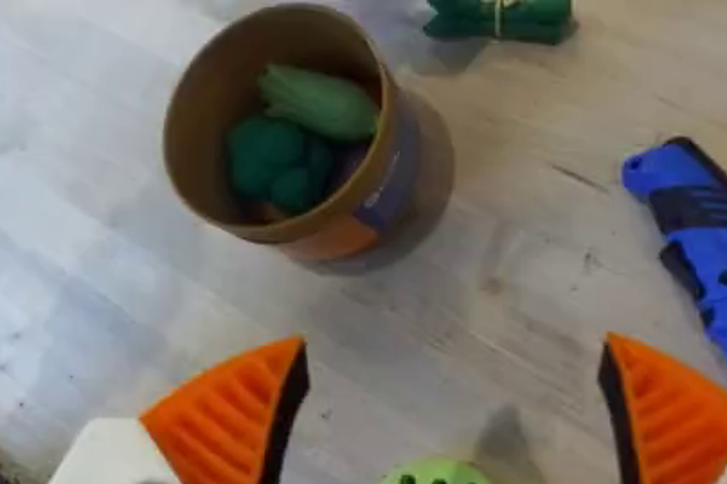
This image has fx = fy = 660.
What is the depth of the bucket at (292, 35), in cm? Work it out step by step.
Actual span ≈ 14.8 cm
Edge pixels: (178, 86), (416, 168)
Span in the image = √((416 - 178)² + (168 - 86)²) = 252 px
Depth = focal length · actual span / span in the image = 660 · 14.8 / 252 = 38.8 cm
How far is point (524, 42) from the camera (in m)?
0.432
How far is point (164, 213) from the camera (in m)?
0.490
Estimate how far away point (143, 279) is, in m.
0.483
